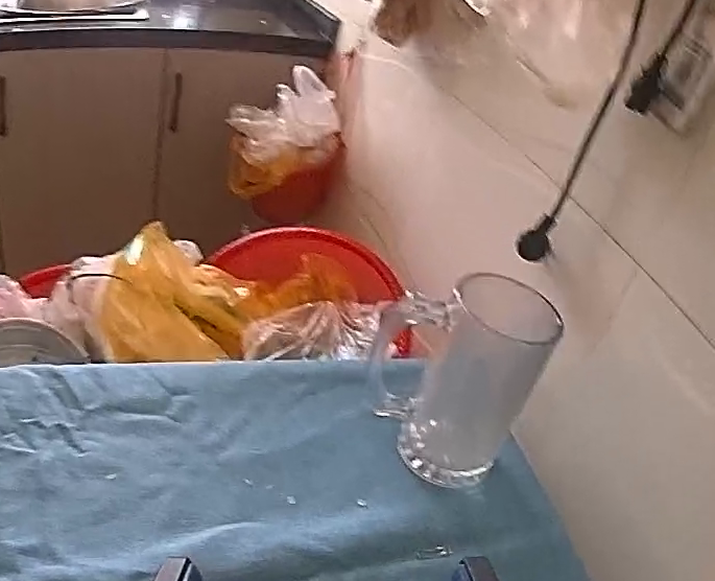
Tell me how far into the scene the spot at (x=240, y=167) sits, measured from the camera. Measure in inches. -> 47.4 inches from the camera.
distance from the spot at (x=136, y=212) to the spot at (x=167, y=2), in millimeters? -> They're about 529 millimeters apart.
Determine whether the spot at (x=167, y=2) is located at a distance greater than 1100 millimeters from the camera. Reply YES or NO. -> YES
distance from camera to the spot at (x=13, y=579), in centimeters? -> 32.2 centimeters.
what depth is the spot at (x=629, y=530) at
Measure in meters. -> Estimated at 0.542 meters.
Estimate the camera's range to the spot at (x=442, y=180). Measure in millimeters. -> 906 millimeters from the camera.
